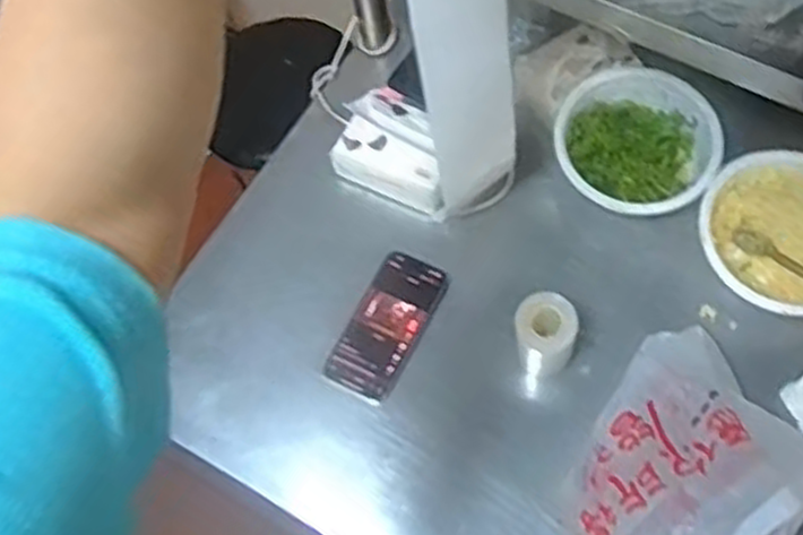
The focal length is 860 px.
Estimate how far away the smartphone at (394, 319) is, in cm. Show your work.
Edge pixels: (424, 261), (350, 391)
Actual span across the line of sight ≈ 14.8 cm
Span in the image = √((424 − 350)² + (391 − 261)²) = 150 px
Distance = focal length × actual span ÷ span in the image = 860 × 14.8 ÷ 150 = 84.9 cm
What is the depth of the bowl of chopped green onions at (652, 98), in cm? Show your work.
Edge pixels: (553, 140), (724, 140)
Actual span across the line of sight ≈ 18.2 cm
Span in the image = 724 − 553 = 171 px
Distance = focal length × actual span ÷ span in the image = 860 × 18.2 ÷ 171 = 91.5 cm
